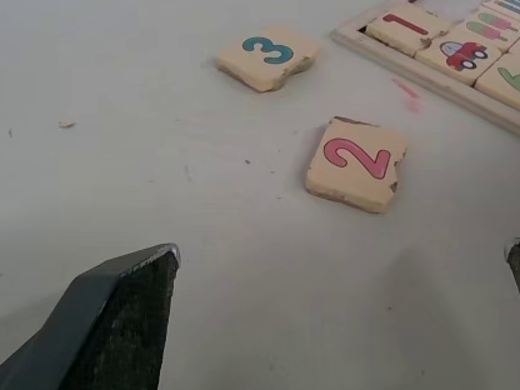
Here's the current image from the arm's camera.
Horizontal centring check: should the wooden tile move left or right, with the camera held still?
left
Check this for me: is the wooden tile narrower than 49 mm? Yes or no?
Yes
